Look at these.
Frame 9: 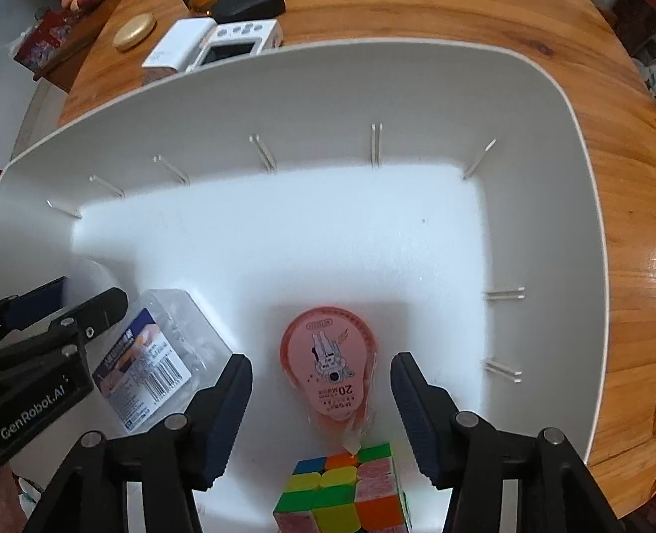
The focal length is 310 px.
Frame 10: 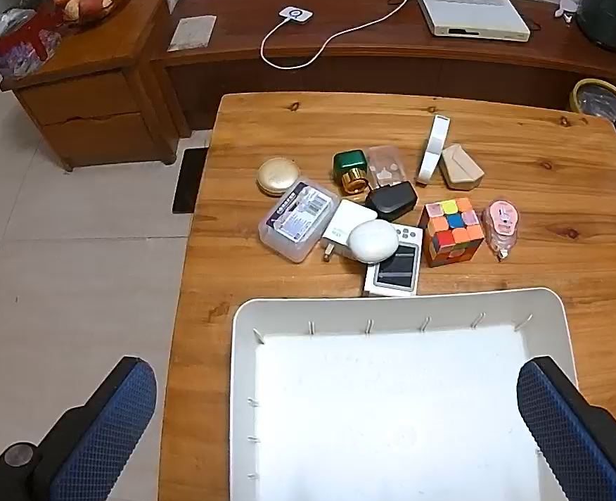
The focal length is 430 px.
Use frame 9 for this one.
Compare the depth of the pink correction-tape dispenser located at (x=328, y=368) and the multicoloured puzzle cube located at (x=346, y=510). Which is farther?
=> The pink correction-tape dispenser
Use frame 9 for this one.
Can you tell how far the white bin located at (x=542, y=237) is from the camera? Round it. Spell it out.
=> Four inches
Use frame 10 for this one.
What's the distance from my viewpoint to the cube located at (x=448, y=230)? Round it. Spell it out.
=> Seventeen inches
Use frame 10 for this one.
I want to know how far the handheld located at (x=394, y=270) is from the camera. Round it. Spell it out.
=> Seventeen inches
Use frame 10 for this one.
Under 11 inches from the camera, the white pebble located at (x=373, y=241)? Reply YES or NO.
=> NO
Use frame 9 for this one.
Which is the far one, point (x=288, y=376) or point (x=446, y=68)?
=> Point (x=288, y=376)
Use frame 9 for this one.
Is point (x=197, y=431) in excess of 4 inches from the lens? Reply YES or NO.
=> NO
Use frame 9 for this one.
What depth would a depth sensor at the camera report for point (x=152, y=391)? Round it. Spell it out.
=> Five inches
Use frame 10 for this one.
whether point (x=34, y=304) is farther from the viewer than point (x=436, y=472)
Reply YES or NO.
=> YES
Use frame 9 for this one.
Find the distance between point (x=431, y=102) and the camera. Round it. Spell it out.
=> Four inches
